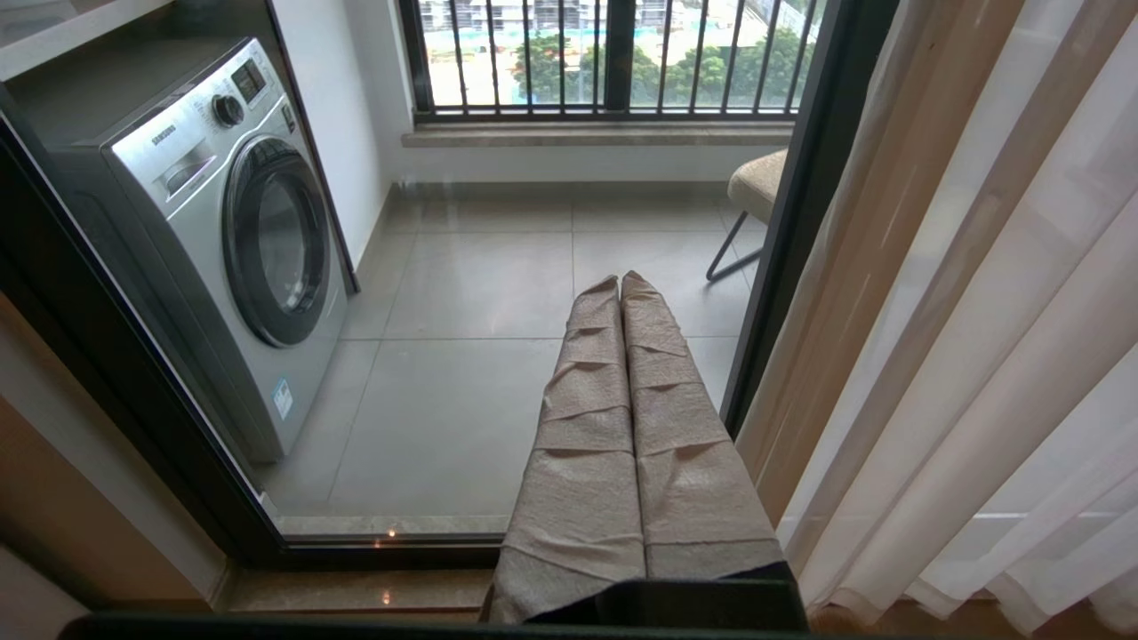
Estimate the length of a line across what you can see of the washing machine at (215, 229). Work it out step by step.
Actual size ≈ 88.3 cm
Edge pixels: (127, 45), (305, 415)
Size in the image = √((305 − 127)² + (415 − 45)²) = 411 px
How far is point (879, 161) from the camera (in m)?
0.43
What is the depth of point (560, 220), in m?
2.16
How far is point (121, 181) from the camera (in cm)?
88.7
